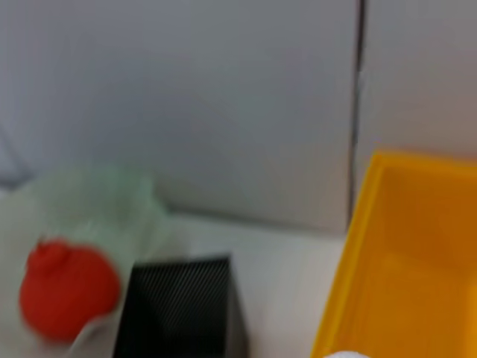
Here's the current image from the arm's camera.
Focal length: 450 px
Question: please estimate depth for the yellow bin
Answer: approx. 0.404 m

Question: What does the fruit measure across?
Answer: approx. 0.082 m

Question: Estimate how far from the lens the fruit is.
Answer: approx. 0.387 m

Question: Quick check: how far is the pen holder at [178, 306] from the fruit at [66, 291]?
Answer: approx. 0.105 m

